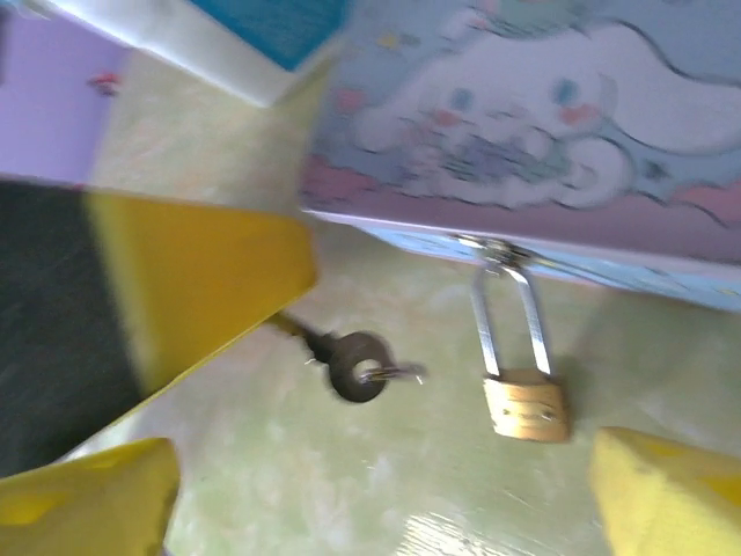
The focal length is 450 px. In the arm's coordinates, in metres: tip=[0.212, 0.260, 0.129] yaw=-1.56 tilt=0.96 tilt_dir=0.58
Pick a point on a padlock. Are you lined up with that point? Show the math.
Padlock: pixel (526, 399)
Spot straight below the gripper: (550, 440)
Error right in the picture ≈ -0.004 m
Error up in the picture ≈ 0.015 m
Picture right, in the arm's axes = (cos(yaw), sin(yaw)) = (cos(-1.56), sin(-1.56)) = (0.011, -1.000)
Picture up, in the arm's axes = (-sin(yaw), cos(yaw)) = (1.000, 0.011)
Move = error right · picture right + error up · picture up = -0.004 · (0.011, -1.000) + 0.015 · (1.000, 0.011) = (0.015, 0.004) m
New position = tip + move = (0.212, 0.260) + (0.015, 0.004) = (0.227, 0.264) m
Length of the move = √(0.015² + 0.004²) = 0.016 m
Lined up (within 0.02 m)? 0.016 < 0.02, so yes
